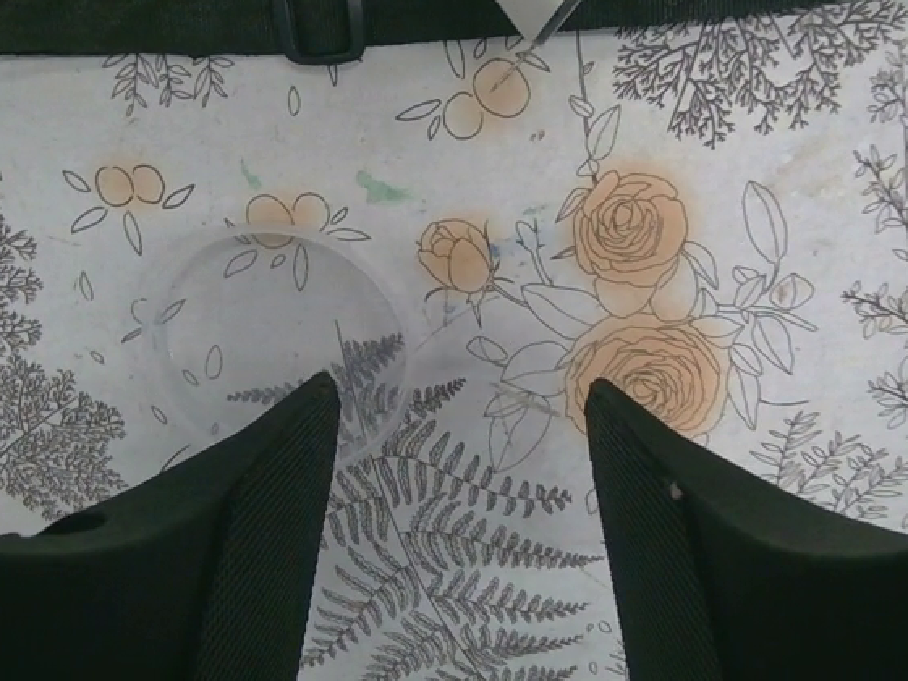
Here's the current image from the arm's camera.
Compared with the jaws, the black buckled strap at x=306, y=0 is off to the left.
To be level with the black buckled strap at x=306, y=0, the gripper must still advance 0.055 metres.
